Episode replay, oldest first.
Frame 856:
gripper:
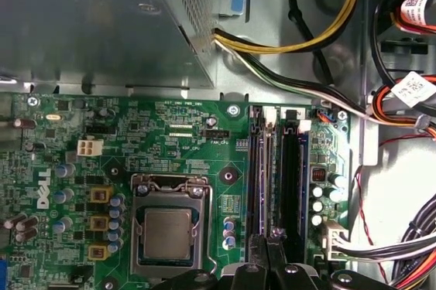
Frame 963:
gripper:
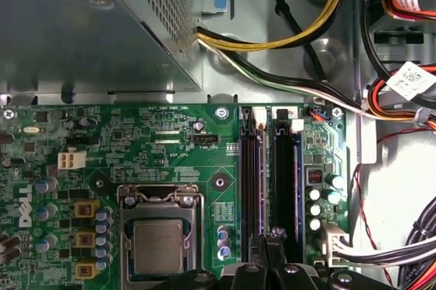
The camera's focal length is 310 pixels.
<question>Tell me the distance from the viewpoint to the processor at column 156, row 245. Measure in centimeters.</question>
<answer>18.5 centimeters</answer>
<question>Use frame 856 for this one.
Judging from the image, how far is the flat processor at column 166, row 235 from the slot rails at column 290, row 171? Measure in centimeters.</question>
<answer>8.9 centimeters</answer>
